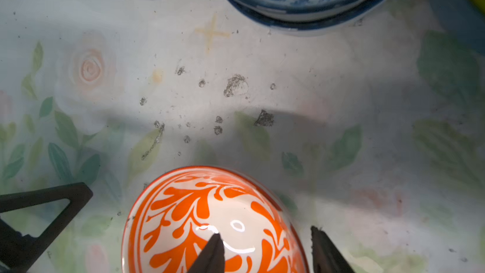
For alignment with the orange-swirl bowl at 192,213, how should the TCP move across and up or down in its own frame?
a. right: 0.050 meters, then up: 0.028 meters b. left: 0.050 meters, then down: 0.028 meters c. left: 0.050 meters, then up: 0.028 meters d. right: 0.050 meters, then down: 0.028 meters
b.
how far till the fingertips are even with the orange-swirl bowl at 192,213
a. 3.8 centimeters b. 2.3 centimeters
a.
